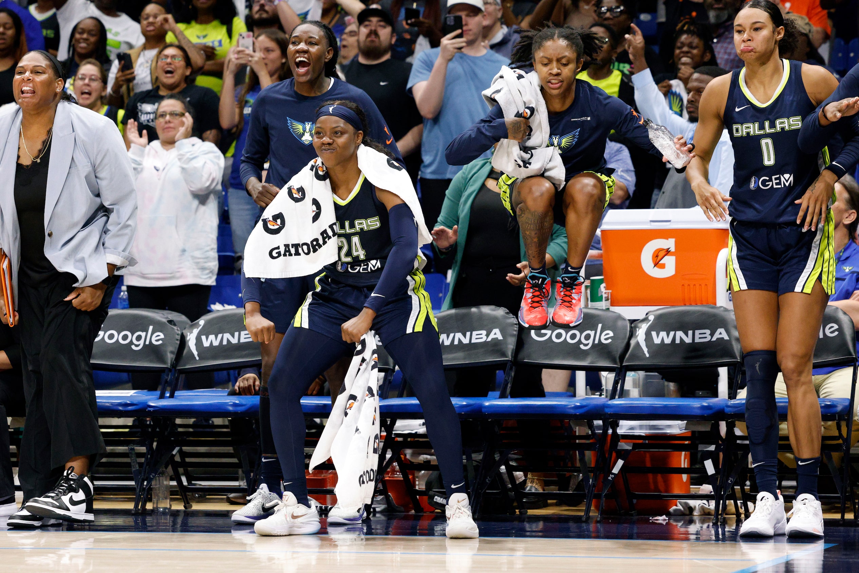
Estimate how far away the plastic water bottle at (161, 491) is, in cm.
1243.0
